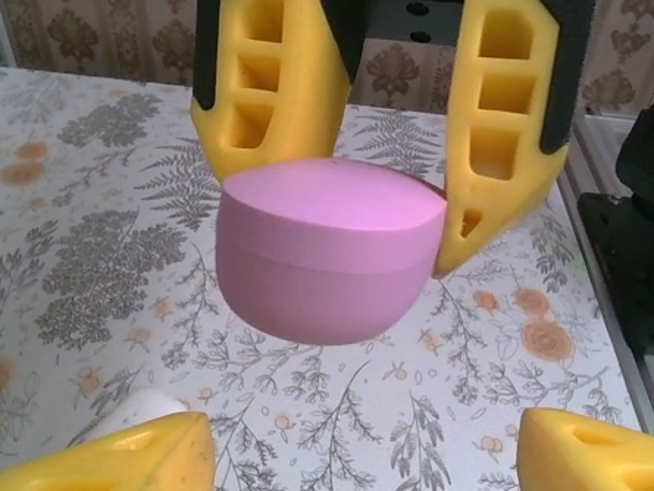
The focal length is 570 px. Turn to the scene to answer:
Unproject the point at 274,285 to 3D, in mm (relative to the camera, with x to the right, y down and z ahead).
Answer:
(-9, 7, 96)

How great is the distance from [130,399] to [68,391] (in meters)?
0.054

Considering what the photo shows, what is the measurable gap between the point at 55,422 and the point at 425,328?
0.848 ft

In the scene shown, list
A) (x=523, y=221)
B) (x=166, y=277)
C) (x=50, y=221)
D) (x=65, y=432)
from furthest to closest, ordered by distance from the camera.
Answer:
(x=523, y=221) → (x=50, y=221) → (x=166, y=277) → (x=65, y=432)

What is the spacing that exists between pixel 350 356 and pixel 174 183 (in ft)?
0.855

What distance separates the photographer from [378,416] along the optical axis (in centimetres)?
37.7

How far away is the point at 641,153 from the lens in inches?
16.57

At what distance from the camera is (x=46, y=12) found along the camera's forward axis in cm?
74.3

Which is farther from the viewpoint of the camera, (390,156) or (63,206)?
(390,156)

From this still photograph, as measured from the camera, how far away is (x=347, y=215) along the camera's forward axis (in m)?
0.095

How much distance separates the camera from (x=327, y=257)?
3.62 inches

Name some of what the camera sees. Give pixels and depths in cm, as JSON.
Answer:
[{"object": "charging case", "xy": [328, 250], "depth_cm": 9.1}]

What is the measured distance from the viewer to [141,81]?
2.594ft

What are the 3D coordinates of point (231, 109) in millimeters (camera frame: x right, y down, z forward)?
(-22, -31, 130)

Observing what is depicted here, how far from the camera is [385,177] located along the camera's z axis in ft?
0.388

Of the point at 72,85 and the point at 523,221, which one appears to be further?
the point at 72,85

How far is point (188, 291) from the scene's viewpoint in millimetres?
453

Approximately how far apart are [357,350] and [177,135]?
1.112ft
